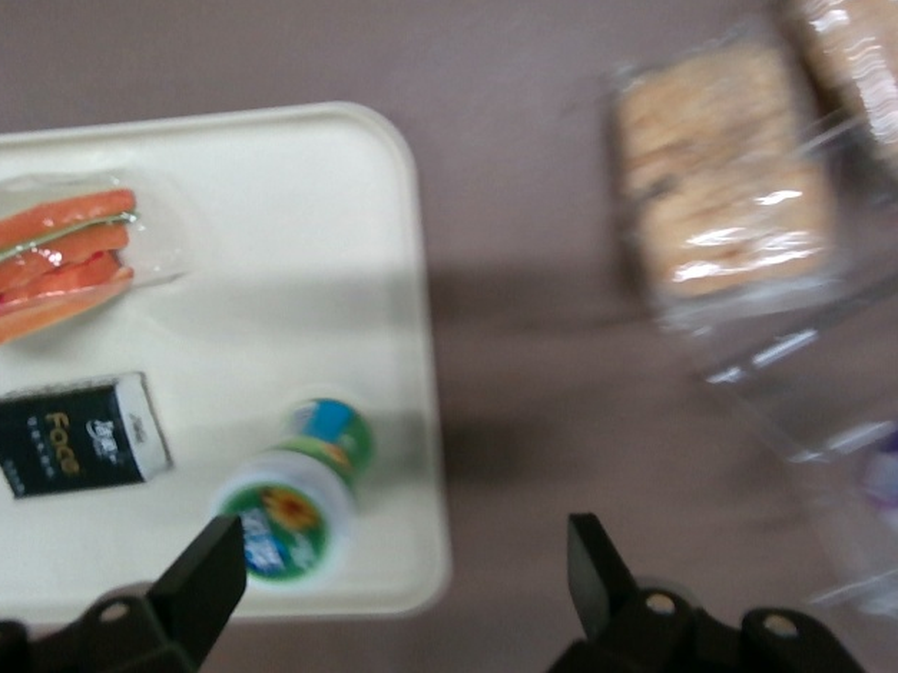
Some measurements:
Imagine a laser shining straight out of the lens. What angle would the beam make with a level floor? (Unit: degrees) 75
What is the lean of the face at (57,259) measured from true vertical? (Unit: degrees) 16
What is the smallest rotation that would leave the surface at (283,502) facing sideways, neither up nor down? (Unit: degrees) 85
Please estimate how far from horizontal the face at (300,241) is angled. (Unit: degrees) 0
